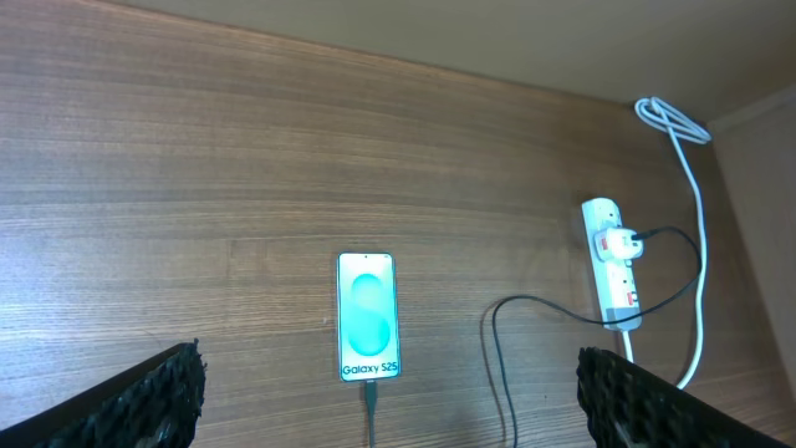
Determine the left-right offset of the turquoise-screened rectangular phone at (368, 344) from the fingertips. Left by 3.5 centimeters
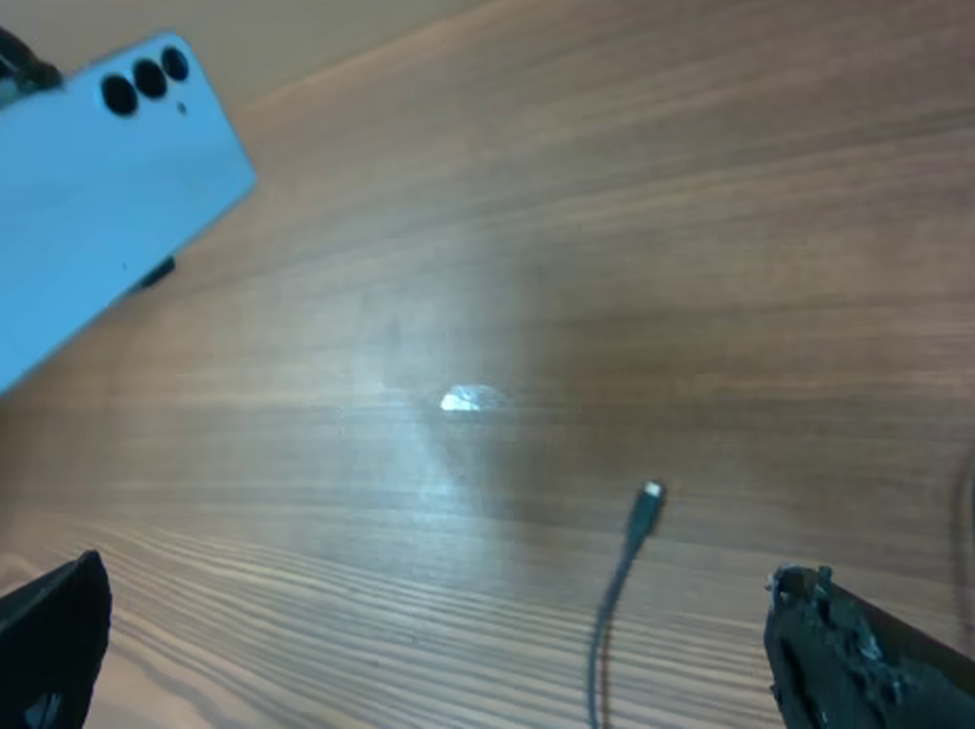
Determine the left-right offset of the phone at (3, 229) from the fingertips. Left by 13.8 centimeters
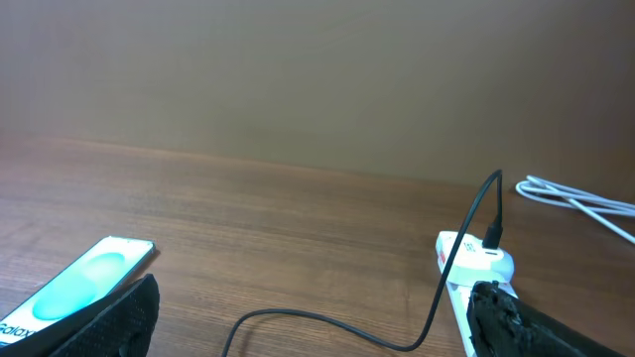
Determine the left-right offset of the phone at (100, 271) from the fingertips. Left by 22.8 centimeters
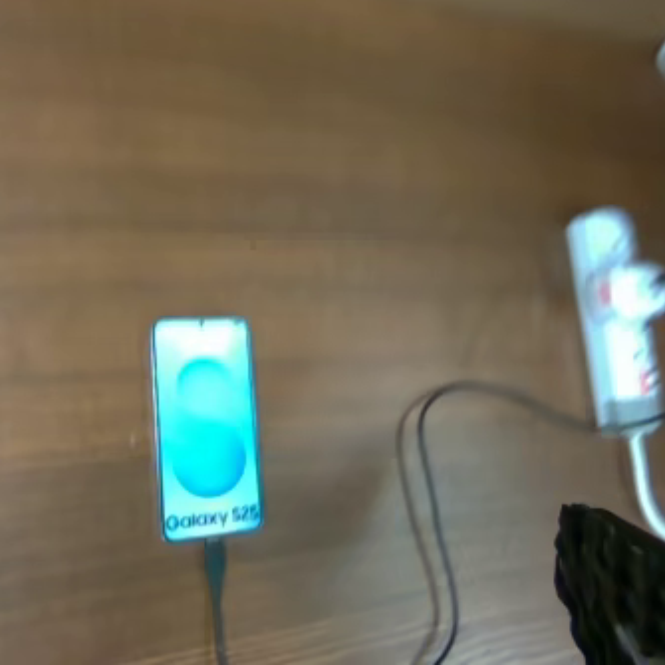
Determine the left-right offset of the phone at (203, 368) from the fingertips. Left by 4.6 centimeters
